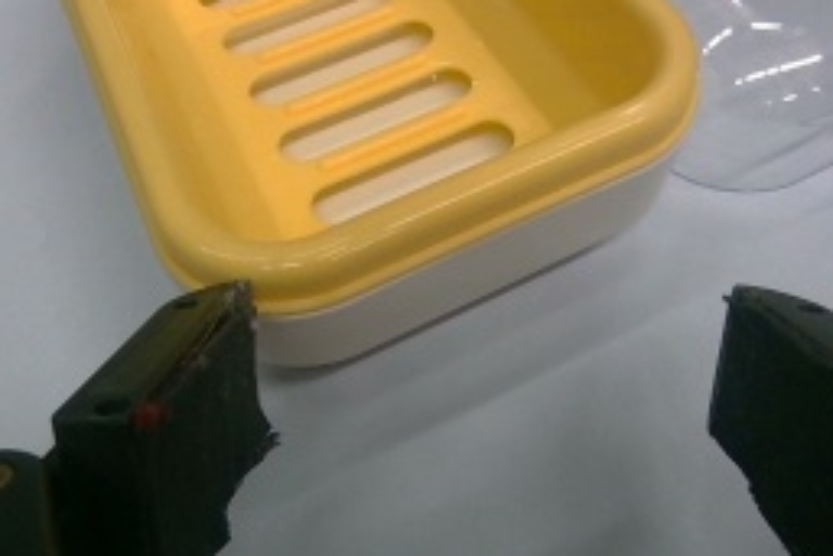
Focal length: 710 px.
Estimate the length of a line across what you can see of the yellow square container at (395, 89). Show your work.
Physical size ≈ 8.9 cm
Opposite edges: (118, 141), (678, 141)
Size in the image = 678 − 118 = 560 px
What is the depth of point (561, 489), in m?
0.120
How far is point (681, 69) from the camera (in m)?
0.113
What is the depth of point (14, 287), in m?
0.144
